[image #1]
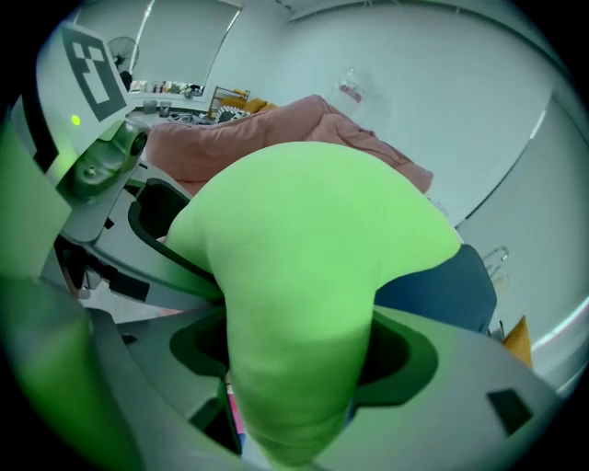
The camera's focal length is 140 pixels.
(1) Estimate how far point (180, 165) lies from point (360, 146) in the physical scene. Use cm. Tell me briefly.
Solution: Approximately 60.1 cm.
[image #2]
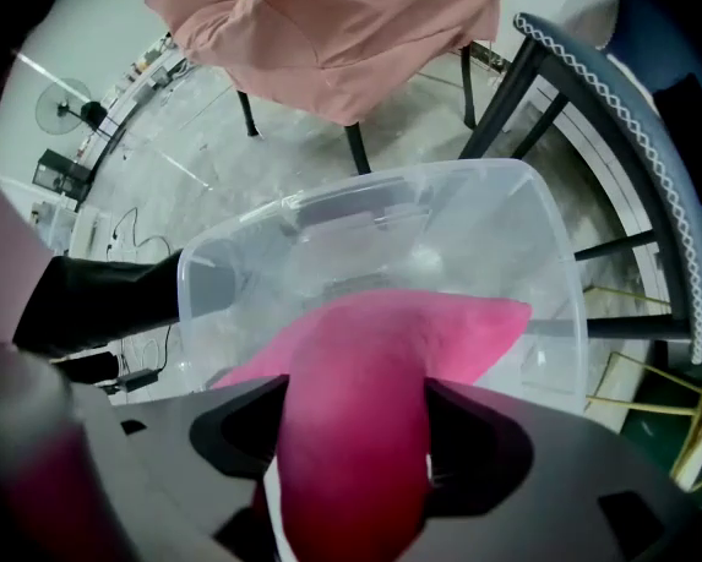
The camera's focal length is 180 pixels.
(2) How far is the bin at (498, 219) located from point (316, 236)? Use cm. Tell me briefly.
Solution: My estimate is 24.3 cm.
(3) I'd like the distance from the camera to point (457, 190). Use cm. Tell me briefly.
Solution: Roughly 17.4 cm from the viewpoint.
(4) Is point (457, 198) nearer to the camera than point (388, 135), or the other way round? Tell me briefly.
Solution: The nearer one is point (457, 198).
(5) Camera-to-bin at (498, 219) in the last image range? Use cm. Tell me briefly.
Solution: I'd say 20.4 cm.
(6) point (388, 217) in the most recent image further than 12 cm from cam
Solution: Yes.
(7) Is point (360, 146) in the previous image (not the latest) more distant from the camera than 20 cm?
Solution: Yes.
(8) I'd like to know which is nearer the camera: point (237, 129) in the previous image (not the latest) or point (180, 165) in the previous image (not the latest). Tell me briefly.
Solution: Point (180, 165) in the previous image (not the latest).
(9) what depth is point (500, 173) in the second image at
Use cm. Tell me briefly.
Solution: About 15.2 cm from the camera.
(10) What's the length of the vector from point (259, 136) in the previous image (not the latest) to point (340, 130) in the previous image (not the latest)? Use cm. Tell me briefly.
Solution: My estimate is 31.7 cm.
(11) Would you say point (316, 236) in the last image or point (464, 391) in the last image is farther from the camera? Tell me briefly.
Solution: Point (316, 236) in the last image sits farther back.
